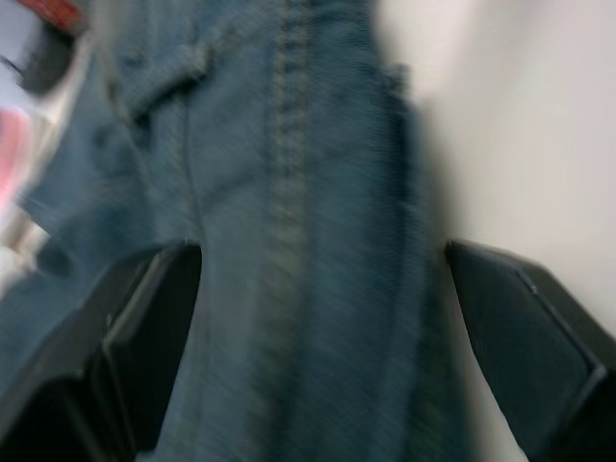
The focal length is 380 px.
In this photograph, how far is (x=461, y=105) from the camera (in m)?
0.111

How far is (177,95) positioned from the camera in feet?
0.476

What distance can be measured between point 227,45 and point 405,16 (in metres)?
0.062

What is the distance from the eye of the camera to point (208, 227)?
0.417ft

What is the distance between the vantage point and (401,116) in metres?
0.098

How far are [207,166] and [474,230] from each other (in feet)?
0.287

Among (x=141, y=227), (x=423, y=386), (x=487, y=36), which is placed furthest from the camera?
(x=141, y=227)

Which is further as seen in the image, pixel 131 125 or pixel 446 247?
pixel 131 125

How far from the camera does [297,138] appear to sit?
105 mm

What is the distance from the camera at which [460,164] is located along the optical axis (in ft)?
0.347

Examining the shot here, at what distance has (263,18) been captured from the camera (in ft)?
0.384

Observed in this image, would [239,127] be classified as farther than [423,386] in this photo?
Yes

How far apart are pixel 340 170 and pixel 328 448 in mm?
67

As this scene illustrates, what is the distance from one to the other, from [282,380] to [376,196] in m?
0.051

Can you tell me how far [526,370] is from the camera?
0.221 feet

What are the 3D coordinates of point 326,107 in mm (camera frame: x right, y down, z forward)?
(5, -33, 103)

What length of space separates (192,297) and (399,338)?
48 mm

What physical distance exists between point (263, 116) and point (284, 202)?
0.093ft

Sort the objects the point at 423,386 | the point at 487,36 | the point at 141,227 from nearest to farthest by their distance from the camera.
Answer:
the point at 423,386
the point at 487,36
the point at 141,227

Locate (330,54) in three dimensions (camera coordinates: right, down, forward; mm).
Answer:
(6, -49, 105)

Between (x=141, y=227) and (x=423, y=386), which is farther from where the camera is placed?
(x=141, y=227)

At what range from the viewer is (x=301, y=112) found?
0.106m

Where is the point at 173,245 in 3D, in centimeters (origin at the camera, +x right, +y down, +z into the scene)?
(-2.8, 0.3, 8.0)
